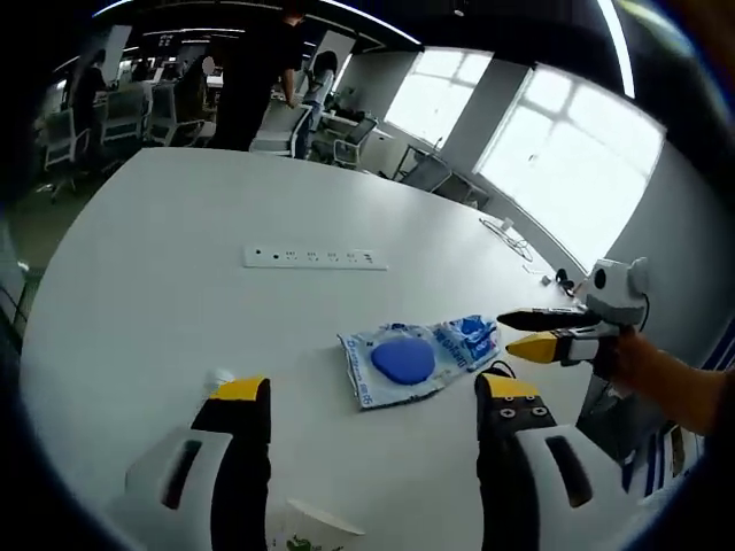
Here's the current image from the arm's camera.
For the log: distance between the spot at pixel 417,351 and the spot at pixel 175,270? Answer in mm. Close to 407 mm.
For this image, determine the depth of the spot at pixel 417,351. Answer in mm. I'd say 366 mm.
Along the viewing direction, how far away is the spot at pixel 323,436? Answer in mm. The camera is 224 mm from the spot at pixel 323,436.
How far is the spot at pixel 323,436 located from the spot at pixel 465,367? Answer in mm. Straight line: 250 mm.
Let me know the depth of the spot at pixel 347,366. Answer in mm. I'd estimate 310 mm.
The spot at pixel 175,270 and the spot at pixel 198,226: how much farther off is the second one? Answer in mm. Just about 85 mm.
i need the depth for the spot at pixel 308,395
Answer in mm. That's 257 mm.
